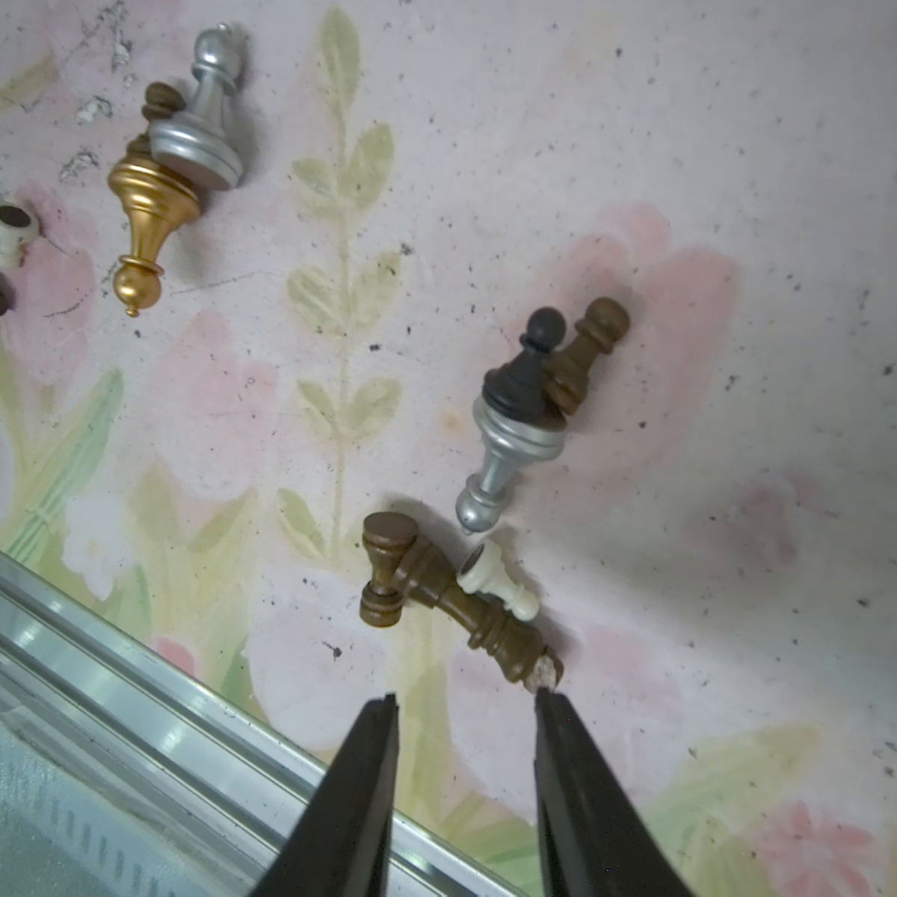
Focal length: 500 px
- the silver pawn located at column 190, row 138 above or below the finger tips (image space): Above.
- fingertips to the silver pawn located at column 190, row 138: 15.8 centimeters.
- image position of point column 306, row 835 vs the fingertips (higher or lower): Lower.
